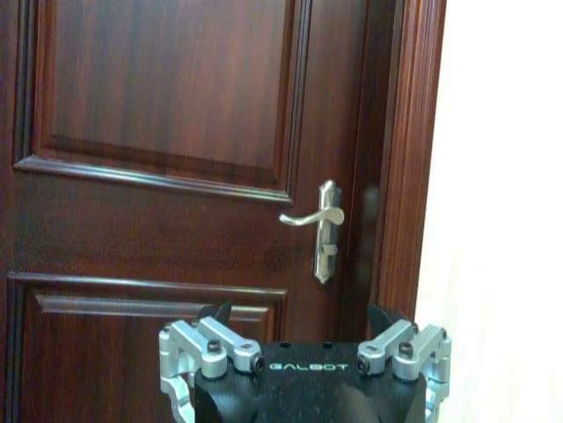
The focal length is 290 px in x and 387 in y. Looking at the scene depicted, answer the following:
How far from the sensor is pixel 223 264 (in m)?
0.52

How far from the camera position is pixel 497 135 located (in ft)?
1.73

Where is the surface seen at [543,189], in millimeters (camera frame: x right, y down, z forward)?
(495, -32, 555)

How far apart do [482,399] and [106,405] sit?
2.274 ft

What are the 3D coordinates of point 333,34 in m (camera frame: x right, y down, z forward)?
(0.090, -0.253, 0.548)

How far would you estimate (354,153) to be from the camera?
0.57m

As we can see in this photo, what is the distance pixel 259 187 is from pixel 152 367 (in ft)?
1.00

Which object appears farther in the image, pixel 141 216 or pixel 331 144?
pixel 331 144

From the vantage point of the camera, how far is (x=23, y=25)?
1.435 feet

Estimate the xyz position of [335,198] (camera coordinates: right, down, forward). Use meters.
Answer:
(0.096, -0.021, 0.562)

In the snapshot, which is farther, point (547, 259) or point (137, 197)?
point (547, 259)

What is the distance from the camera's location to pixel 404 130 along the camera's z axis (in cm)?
47.6

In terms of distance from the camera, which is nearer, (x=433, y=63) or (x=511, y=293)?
(x=433, y=63)

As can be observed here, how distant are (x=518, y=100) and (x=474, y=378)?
39.9 centimetres

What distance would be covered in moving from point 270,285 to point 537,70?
1.915ft

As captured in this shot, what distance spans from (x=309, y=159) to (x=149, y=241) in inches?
12.11

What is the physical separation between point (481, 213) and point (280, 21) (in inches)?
17.88

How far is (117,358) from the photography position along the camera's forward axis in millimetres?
495

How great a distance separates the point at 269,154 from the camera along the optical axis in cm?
53.5

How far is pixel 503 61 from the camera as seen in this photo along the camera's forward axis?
20.64 inches

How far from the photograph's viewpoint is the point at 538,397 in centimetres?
57.6
